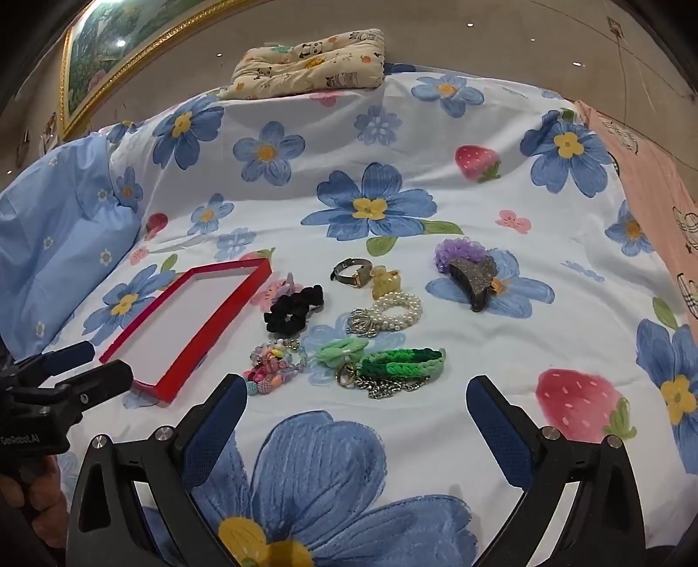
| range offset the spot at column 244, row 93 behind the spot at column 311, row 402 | 27 cm |
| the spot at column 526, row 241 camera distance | 46 cm |
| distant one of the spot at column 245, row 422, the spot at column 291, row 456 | The spot at column 245, row 422 |
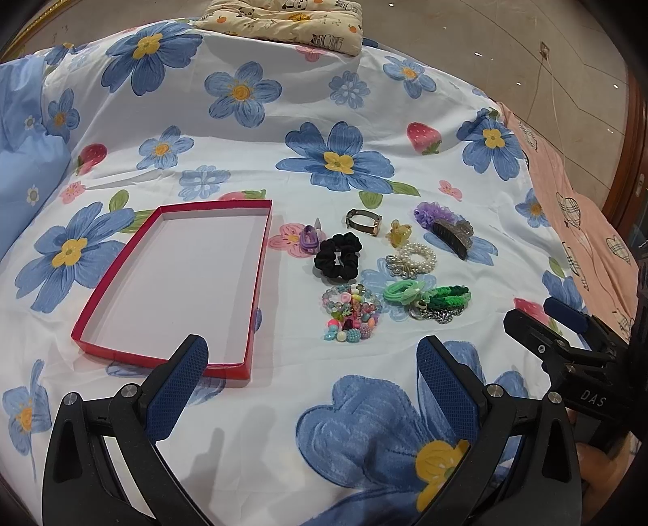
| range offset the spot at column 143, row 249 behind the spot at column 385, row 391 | 14 cm |
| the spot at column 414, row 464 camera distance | 13 cm |
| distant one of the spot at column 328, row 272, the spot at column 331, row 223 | The spot at column 331, row 223 |
